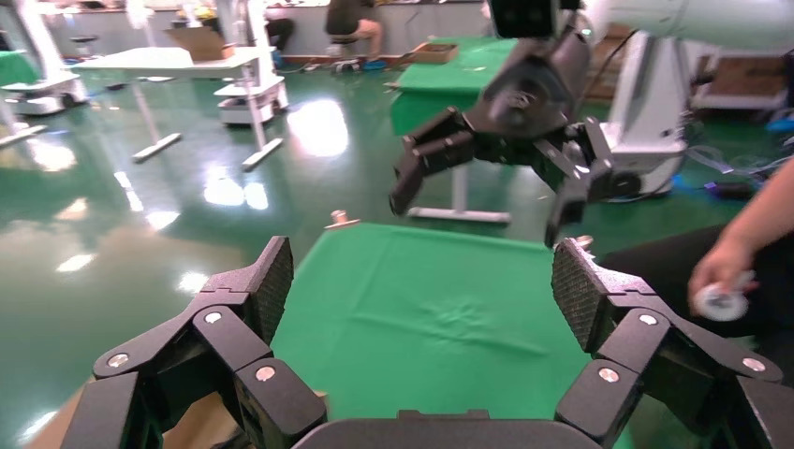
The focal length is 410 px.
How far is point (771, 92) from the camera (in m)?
3.270
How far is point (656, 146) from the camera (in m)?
2.250
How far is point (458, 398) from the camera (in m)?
0.598
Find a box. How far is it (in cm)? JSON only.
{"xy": [199, 39], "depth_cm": 280.2}
